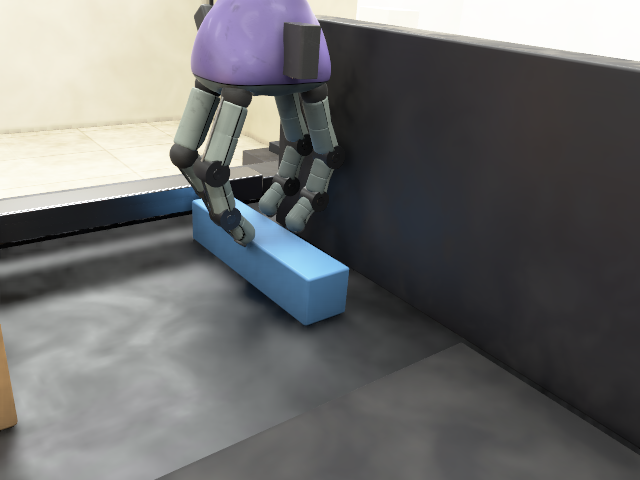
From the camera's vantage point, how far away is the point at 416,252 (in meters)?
0.395

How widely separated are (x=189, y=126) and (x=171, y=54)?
4.204 m

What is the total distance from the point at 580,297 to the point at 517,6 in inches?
59.35

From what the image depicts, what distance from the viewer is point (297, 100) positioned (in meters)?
0.428

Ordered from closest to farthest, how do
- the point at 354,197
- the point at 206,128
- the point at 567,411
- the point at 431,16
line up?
the point at 567,411
the point at 206,128
the point at 354,197
the point at 431,16

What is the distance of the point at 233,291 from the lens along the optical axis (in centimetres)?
41.2

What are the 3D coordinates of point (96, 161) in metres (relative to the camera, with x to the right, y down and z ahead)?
(-1.309, -0.460, 3.397)

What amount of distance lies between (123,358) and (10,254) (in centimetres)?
17.1

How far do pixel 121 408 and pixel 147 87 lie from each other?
168.68 inches

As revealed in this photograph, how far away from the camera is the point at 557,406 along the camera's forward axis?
312 millimetres

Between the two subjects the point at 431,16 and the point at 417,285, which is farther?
the point at 431,16

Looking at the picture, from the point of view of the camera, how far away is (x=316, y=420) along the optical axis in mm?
289

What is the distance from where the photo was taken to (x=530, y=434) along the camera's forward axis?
0.291 metres

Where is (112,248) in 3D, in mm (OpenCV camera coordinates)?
(-165, 7, 461)

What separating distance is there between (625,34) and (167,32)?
3.491 m

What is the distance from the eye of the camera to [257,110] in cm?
399.5

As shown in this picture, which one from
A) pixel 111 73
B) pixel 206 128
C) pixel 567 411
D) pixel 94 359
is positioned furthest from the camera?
pixel 111 73

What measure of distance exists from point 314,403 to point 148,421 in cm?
8.5

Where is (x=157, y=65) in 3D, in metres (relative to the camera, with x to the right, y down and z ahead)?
(-1.184, -1.272, 4.226)

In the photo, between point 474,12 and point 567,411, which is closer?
point 567,411

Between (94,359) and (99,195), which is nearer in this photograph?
(94,359)

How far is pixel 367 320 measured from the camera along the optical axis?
0.390 meters

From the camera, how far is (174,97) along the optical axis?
4.393 m
